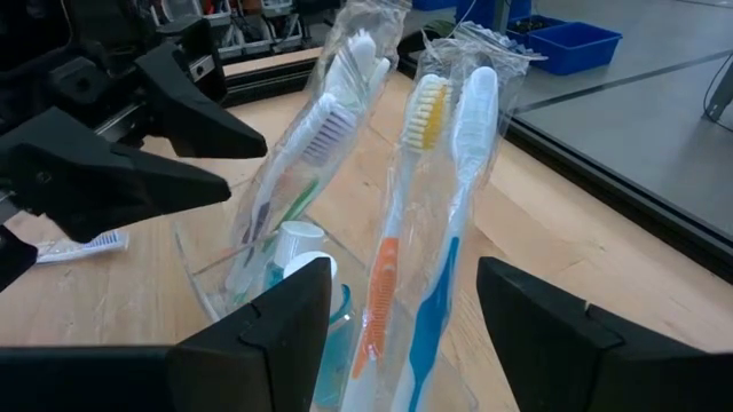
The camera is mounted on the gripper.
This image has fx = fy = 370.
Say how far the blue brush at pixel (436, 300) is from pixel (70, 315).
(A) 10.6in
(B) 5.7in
(A)
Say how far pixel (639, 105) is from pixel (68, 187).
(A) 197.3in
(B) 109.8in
(B)
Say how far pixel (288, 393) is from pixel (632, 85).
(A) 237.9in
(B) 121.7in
(B)
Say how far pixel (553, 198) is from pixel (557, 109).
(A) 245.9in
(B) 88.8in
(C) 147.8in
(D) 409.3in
(B)
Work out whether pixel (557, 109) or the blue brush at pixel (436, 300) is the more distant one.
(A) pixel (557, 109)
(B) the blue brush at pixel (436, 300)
(A)
